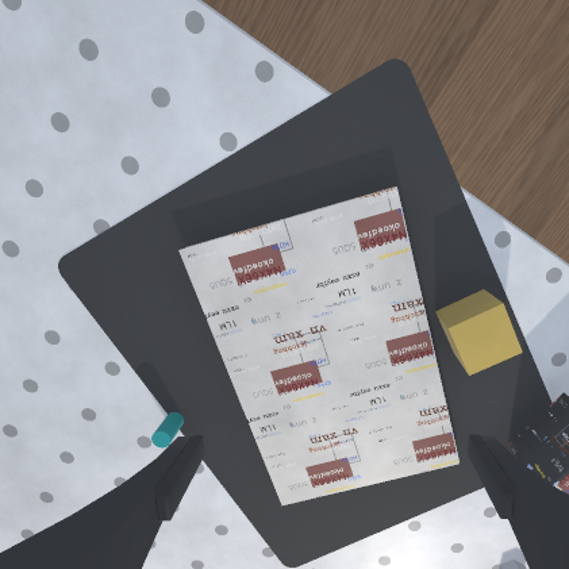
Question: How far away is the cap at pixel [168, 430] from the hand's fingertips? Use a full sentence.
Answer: Measured from the fingertips, the cap at pixel [168, 430] is 292 millimeters away.

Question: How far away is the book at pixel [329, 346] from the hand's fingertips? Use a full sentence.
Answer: Measured from the fingertips, the book at pixel [329, 346] is 237 millimeters away.

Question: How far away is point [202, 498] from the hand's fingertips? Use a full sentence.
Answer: Measured from the fingertips, point [202, 498] is 359 millimeters away.

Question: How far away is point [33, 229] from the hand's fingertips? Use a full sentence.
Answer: Measured from the fingertips, point [33, 229] is 338 millimeters away.

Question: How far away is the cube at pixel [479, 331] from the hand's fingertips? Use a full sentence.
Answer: Measured from the fingertips, the cube at pixel [479, 331] is 229 millimeters away.

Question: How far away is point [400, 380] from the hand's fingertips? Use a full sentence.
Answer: Measured from the fingertips, point [400, 380] is 252 millimeters away.

